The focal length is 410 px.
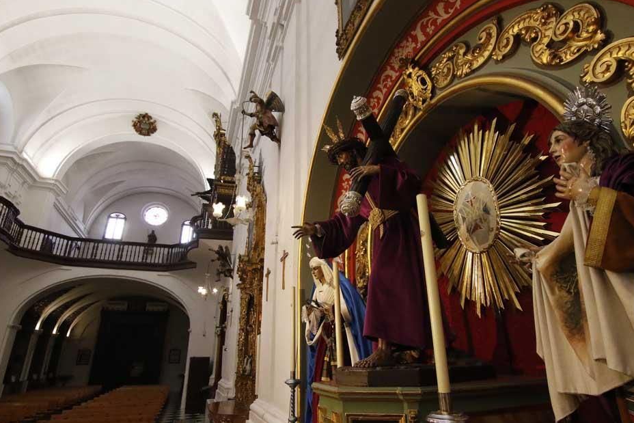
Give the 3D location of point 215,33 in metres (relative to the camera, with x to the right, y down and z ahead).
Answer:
(-2.37, -4.17, 9.66)

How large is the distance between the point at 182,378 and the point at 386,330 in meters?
19.9

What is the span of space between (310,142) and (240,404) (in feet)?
14.6

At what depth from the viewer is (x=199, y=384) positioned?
12.4m

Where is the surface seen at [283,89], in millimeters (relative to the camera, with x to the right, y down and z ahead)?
(-422, -1523, 5148)

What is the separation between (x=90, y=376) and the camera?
18679mm

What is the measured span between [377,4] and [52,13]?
1136 cm

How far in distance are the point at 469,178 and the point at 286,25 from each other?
3.80 meters

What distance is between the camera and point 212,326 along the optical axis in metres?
13.7

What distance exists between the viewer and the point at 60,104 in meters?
13.4

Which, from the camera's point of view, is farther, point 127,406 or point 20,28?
point 20,28

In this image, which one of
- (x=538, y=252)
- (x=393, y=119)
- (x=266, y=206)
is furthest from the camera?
(x=266, y=206)

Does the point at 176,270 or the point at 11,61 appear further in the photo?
the point at 176,270

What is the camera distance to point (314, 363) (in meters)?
2.99

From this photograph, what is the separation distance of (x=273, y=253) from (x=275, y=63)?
2847mm

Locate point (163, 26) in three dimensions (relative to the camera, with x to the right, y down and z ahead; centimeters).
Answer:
(-398, -479, 1071)

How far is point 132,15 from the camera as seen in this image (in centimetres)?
1068

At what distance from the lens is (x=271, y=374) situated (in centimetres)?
404

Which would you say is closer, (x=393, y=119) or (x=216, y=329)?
(x=393, y=119)

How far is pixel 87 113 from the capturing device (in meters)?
14.3

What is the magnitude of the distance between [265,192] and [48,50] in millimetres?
9980

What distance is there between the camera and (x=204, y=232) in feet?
36.8

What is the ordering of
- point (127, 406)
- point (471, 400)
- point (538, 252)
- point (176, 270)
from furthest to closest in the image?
point (176, 270) > point (127, 406) > point (471, 400) > point (538, 252)
